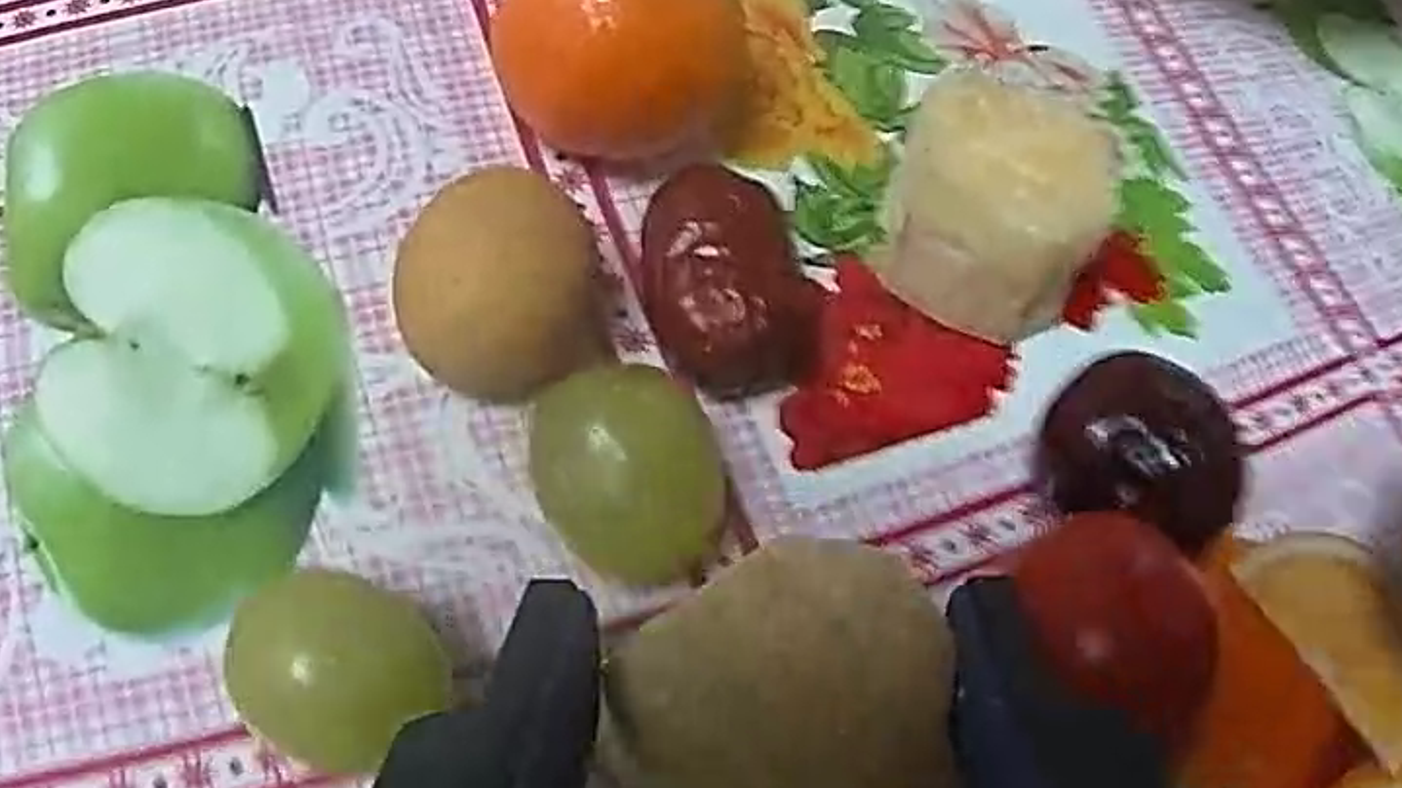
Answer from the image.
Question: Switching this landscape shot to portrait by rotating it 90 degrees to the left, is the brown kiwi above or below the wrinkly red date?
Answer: Below.

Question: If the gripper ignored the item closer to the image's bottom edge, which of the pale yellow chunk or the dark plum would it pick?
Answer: The pale yellow chunk.

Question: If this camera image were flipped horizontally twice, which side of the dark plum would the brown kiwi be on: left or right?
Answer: Left.

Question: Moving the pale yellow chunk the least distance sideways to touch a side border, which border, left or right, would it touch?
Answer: Right.

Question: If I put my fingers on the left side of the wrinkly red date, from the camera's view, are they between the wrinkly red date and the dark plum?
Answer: No.

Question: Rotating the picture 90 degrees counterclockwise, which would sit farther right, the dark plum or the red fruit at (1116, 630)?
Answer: The red fruit.

